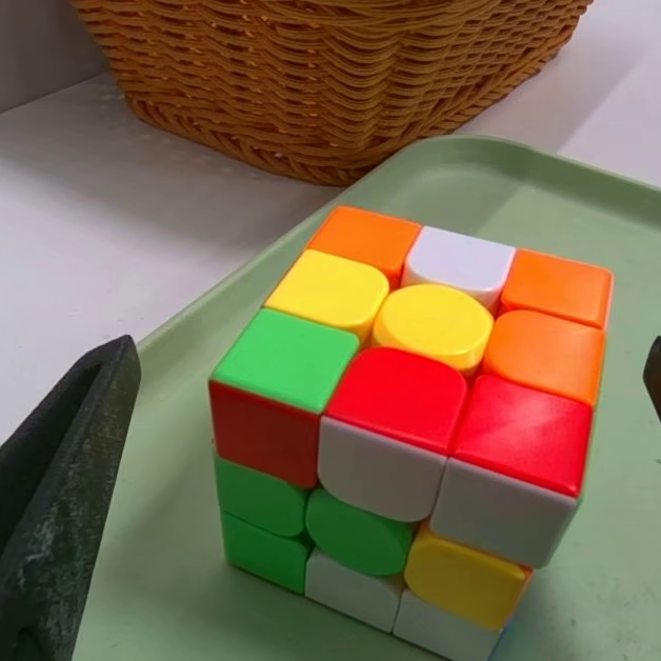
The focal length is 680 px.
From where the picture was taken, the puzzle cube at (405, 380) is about 103 mm away.
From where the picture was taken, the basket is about 225 mm away.
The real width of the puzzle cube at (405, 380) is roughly 56 mm.
